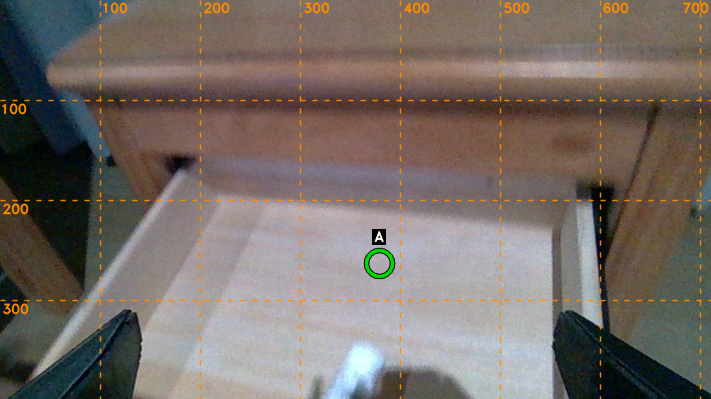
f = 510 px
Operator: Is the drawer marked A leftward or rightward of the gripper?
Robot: Right
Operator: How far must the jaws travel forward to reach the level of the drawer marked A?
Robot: 26.7 centimetres
